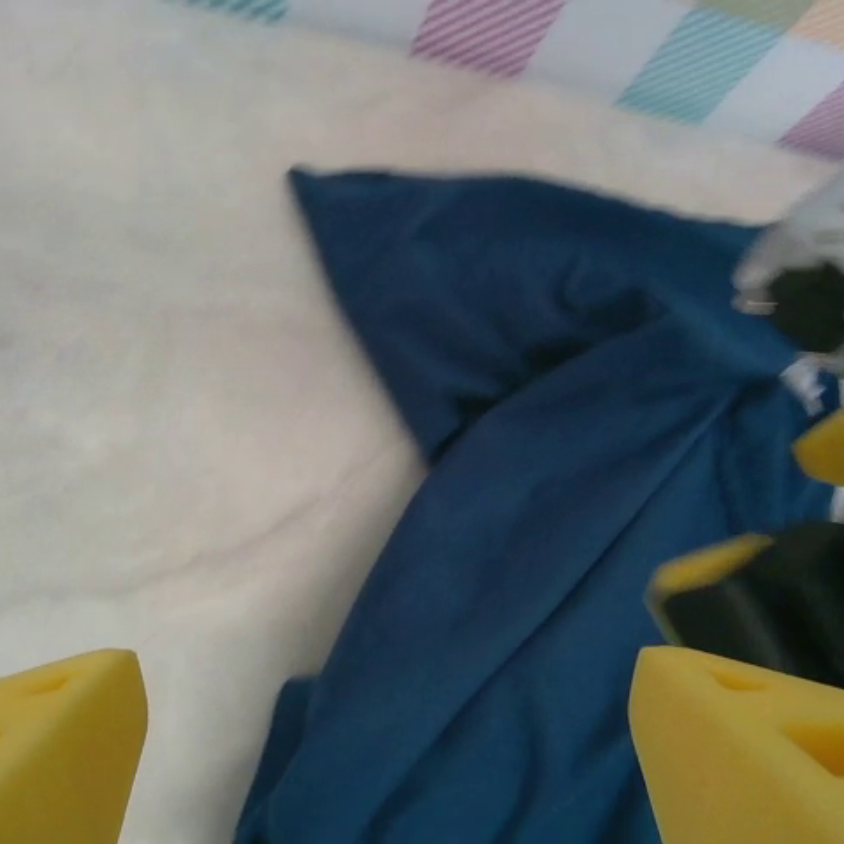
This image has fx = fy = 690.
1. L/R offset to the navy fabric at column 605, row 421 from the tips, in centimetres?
right by 12.2 cm
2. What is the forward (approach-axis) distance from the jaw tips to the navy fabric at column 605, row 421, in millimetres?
270 mm
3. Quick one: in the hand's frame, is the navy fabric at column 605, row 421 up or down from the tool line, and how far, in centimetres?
down by 9.1 cm
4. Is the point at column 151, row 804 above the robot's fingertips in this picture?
no
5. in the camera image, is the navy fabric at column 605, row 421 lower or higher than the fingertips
higher
